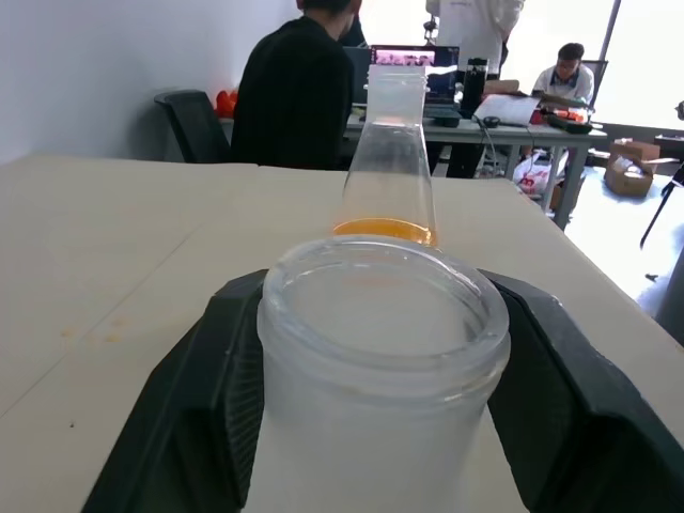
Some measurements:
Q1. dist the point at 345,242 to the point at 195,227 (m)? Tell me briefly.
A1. Around 0.389 metres.

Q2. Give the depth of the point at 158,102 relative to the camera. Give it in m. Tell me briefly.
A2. Roughly 0.980 metres.

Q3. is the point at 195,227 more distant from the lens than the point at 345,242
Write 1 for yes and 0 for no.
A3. 1

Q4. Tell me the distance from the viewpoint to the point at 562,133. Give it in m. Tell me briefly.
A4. I'd say 1.229 metres.

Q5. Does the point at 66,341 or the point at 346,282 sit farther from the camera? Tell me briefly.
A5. The point at 66,341 sits farther back.

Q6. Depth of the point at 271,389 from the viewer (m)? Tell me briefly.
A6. Roughly 0.072 metres from the viewpoint.

